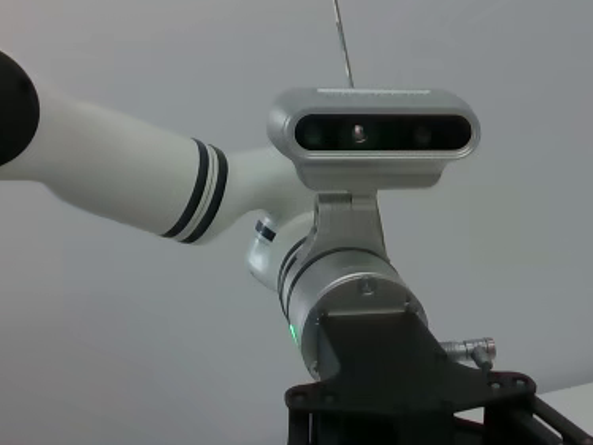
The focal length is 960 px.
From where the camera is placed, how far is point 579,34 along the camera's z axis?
843 millimetres

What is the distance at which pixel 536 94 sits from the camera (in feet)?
2.78

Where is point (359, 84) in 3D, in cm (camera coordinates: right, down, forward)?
(5.5, -12.2, 84.5)

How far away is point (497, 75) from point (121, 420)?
1.488ft

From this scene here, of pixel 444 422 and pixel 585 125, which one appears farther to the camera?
pixel 585 125

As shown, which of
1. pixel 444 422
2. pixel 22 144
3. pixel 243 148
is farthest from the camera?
pixel 243 148

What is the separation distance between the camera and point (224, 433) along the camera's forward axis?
0.87 meters

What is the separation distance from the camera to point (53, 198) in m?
0.85

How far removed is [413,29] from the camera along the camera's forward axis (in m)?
0.84

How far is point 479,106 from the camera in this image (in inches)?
33.40

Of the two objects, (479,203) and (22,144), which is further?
(479,203)

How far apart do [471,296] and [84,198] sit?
452 millimetres

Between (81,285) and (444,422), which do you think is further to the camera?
(81,285)

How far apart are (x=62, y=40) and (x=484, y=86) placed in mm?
367

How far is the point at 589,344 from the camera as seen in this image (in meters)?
0.87

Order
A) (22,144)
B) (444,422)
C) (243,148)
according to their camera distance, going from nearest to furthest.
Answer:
(444,422), (22,144), (243,148)

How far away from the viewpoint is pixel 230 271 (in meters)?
0.86

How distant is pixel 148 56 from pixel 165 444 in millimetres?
343

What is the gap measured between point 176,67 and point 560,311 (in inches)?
16.03

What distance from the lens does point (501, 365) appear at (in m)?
0.87

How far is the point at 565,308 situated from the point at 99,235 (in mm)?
422

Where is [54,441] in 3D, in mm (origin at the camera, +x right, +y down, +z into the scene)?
(-211, 192, 873)

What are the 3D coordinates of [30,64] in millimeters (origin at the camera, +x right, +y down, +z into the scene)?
(-224, -135, 841)
